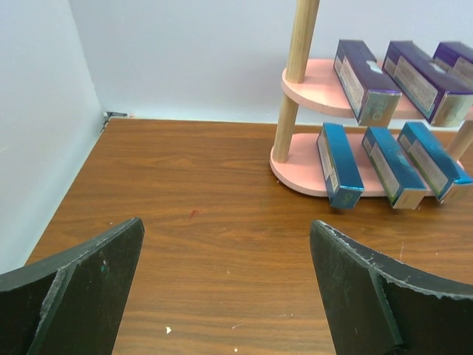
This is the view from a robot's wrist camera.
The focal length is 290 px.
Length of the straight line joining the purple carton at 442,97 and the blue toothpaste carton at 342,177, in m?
~0.174 metres.
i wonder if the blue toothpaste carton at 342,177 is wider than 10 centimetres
No.
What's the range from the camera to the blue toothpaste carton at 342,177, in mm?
~468 millimetres.
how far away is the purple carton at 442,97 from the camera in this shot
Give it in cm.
~35.1 centimetres.
